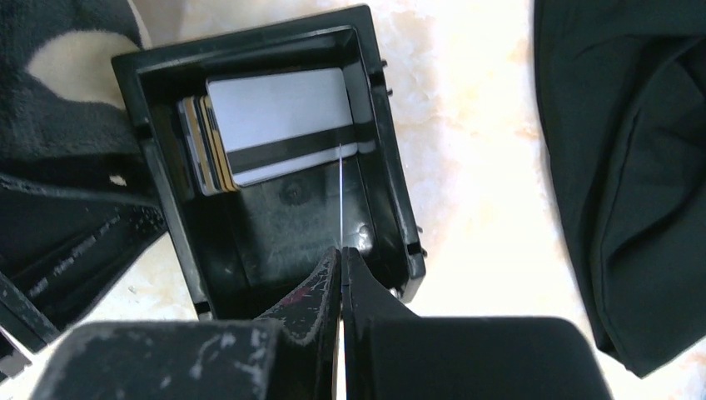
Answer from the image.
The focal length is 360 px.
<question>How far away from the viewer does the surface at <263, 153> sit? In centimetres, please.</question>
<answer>About 19.7 cm.</answer>
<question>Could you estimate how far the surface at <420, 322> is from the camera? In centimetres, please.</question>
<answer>Around 3.4 cm.</answer>
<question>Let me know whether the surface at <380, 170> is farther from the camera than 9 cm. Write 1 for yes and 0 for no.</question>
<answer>1</answer>
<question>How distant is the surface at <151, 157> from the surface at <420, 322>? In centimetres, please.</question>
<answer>Best guess: 16.7 cm.</answer>
